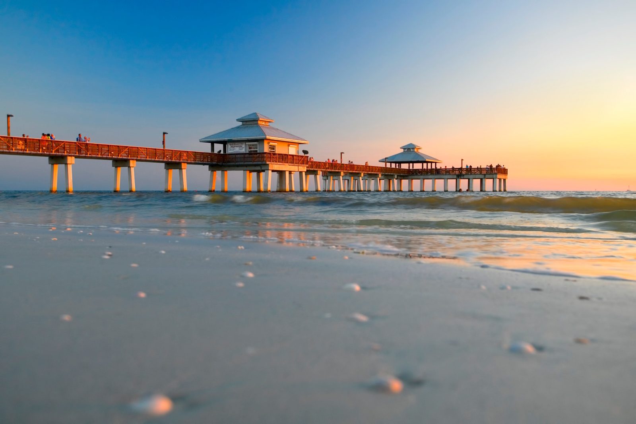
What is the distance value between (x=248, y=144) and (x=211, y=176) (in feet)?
14.9

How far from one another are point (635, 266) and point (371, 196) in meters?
23.4

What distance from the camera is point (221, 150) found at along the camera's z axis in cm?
4469

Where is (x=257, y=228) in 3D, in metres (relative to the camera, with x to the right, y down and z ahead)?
(-1.09, 0.30, 8.00)

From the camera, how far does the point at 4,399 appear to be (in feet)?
4.17

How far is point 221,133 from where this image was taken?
44.1 metres

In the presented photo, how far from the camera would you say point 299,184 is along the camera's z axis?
46000mm

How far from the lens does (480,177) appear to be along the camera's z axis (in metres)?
64.7

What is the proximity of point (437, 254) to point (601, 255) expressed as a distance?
1.70 m

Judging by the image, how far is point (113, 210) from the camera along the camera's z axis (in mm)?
14016

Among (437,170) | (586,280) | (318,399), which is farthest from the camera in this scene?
(437,170)

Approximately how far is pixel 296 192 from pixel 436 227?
101ft

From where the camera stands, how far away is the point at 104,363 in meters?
1.51

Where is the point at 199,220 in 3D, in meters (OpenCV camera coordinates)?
(-2.67, 0.20, 10.07)

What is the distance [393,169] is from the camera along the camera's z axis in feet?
217

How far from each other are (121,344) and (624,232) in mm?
8215

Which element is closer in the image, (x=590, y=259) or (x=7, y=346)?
(x=7, y=346)

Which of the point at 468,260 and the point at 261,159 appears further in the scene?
the point at 261,159

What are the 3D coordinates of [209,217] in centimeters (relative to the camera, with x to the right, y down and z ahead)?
(-273, 14, 1120)

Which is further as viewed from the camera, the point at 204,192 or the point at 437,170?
the point at 437,170

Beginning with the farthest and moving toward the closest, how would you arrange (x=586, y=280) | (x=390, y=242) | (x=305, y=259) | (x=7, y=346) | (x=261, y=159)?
(x=261, y=159) → (x=390, y=242) → (x=305, y=259) → (x=586, y=280) → (x=7, y=346)

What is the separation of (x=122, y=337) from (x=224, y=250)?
3.02 meters

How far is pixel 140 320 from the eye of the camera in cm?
203
